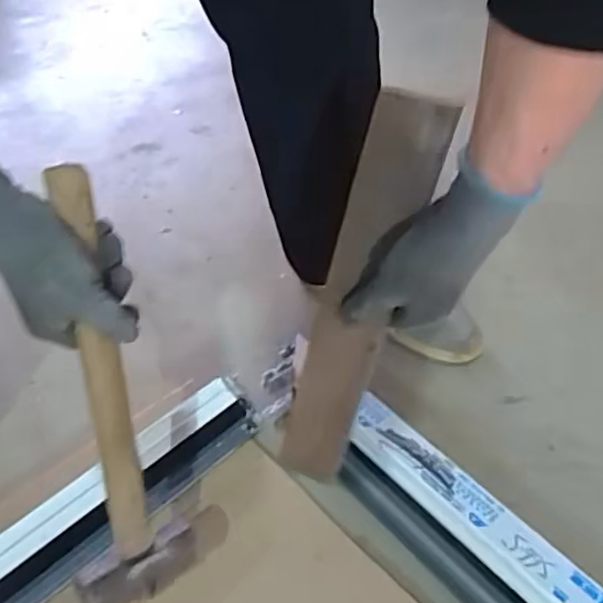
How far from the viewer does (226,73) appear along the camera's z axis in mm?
1408

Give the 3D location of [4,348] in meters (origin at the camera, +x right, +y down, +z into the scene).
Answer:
(-0.473, 0.073, 0.928)

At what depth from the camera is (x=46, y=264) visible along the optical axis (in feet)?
1.303

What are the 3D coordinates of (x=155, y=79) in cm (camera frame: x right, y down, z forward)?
(-36.6, -54.8, 148.8)

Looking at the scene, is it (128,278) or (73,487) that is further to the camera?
(73,487)

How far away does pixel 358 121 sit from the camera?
642mm

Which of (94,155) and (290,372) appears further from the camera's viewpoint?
(94,155)

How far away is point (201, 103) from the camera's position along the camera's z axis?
1.352 meters

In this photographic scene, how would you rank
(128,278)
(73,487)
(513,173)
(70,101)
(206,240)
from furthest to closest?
(70,101) > (206,240) > (73,487) > (128,278) > (513,173)

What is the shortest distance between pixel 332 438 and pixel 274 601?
203 mm

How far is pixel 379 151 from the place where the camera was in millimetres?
487

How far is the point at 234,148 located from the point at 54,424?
0.688 m

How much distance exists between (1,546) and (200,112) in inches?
38.76

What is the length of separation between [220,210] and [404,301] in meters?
0.654

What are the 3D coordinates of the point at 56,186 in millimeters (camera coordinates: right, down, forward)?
(-180, -84, 430)

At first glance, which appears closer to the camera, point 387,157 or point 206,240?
point 387,157

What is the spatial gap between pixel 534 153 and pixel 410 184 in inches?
3.77

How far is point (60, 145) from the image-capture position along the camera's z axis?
1.287m

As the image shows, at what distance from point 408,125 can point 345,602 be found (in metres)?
0.453

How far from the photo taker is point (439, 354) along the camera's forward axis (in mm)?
854

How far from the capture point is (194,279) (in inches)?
38.26

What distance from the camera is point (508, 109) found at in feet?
1.321

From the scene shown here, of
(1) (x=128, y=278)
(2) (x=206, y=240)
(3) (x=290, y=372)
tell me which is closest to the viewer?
(1) (x=128, y=278)
